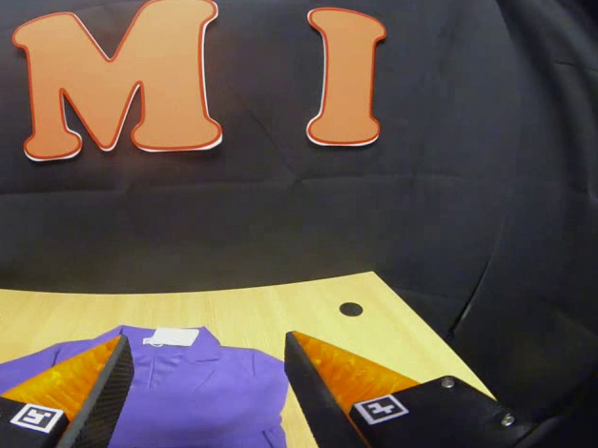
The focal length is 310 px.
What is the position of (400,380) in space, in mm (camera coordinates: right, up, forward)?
(46, -68, 102)

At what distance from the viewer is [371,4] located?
1.402ft

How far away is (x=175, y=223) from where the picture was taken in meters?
0.550

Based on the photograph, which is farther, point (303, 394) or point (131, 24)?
point (131, 24)

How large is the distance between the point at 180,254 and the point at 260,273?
193 mm

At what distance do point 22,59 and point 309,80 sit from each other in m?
0.504

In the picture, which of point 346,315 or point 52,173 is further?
point 346,315

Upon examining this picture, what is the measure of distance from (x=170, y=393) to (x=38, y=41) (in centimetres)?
69.0

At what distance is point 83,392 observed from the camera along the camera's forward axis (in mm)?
75

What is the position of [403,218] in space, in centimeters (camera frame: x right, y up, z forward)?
(26.3, 1.2, 72.8)

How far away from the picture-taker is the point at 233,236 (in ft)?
2.003

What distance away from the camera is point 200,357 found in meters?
0.463

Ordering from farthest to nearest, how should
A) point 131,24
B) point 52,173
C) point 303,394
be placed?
point 52,173, point 131,24, point 303,394

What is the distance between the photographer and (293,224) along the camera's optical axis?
63.8cm

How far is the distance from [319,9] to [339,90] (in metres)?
0.171

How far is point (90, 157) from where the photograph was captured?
0.422 m

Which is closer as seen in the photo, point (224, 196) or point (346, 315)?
point (224, 196)

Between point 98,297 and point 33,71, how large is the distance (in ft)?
1.903

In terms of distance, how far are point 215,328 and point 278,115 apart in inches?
18.41

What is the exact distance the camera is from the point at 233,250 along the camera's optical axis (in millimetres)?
631

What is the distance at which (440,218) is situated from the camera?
757 millimetres

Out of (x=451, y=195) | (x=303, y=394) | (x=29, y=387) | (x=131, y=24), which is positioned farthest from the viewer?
(x=451, y=195)

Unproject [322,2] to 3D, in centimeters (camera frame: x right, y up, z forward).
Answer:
(8.5, 42.4, 40.3)
